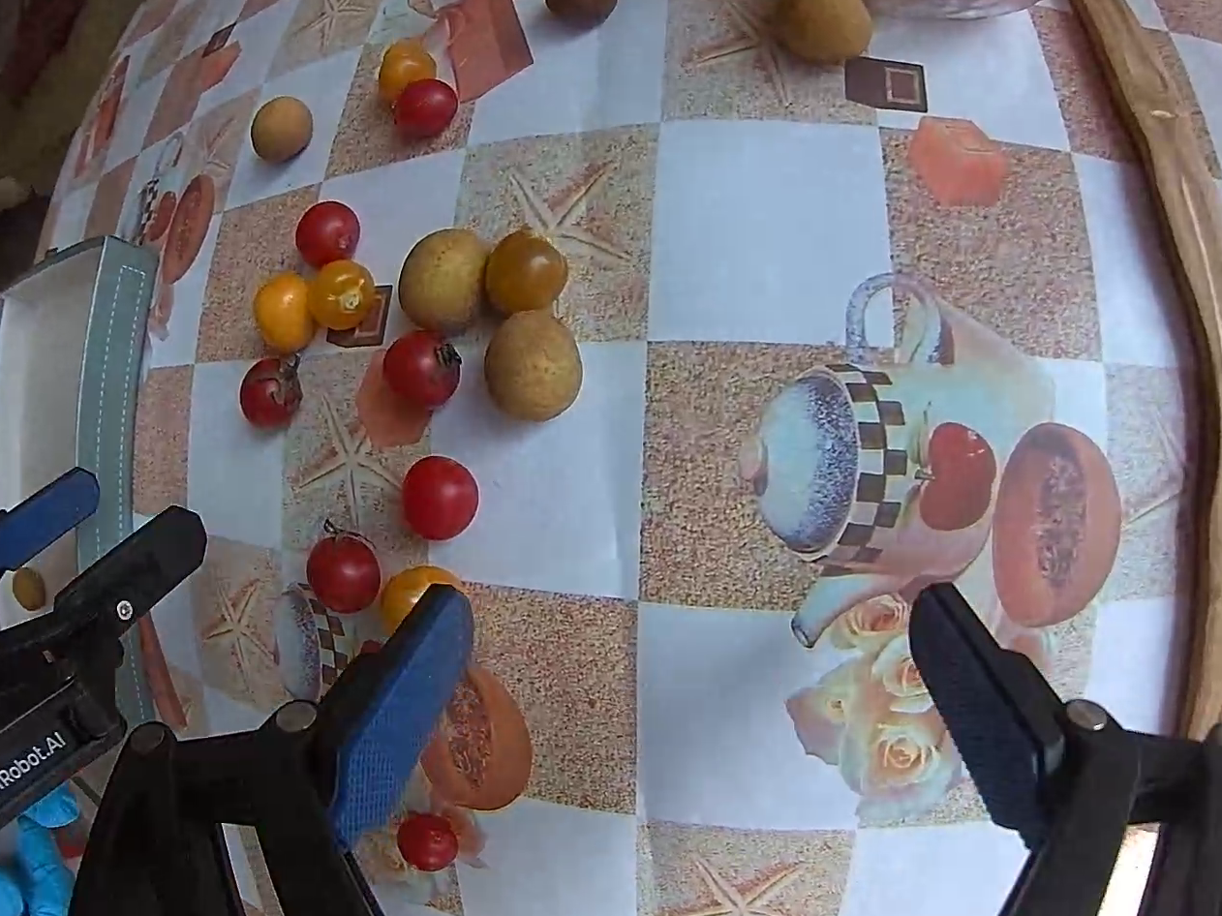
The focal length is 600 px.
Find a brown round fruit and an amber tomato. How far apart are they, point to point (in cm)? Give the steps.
Brown round fruit: at (534, 357), depth ≈ 13.4 cm
Amber tomato: at (341, 291), depth ≈ 15.1 cm
Difference in the image plane ≈ 7.1 cm
Depth difference = 15.1 - 13.4 = 1.7 cm
Distance = √(difference in the image plane² + depth difference²) = √(7.1² + 1.7²) = 7.3 cm
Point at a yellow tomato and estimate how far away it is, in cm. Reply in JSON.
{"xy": [281, 313], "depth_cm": 15.1}
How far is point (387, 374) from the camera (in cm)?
14.6
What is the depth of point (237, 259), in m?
0.179
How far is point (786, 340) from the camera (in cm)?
14.8
